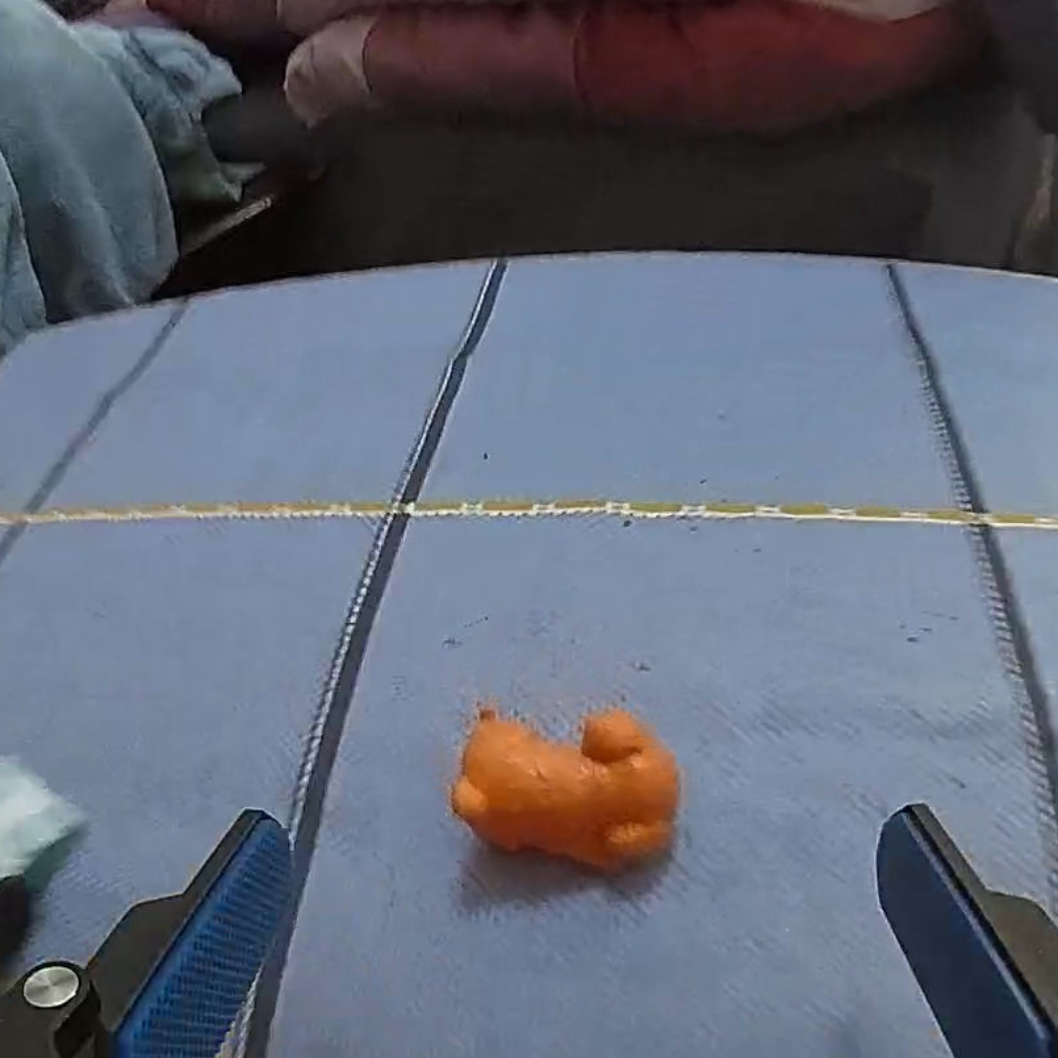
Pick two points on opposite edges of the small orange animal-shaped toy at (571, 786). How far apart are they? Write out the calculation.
Physical span ≈ 4.2 cm
Edges: (456, 771), (679, 801)
Span in pixels = √((679 − 456)² + (801 − 771)²) = 225 px
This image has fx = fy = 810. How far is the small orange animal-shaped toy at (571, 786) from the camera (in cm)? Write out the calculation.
Depth = focal length × physical span ÷ span in pixels = 810 × 4.2 ÷ 225 = 15.1 cm
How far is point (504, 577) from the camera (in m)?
0.209
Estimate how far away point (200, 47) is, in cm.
53.7
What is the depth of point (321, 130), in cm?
60.4
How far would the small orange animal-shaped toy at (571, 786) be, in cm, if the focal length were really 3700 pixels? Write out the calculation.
Depth = focal length × physical span ÷ span in pixels = 3700 × 4.2 ÷ 225 = 69.1 cm
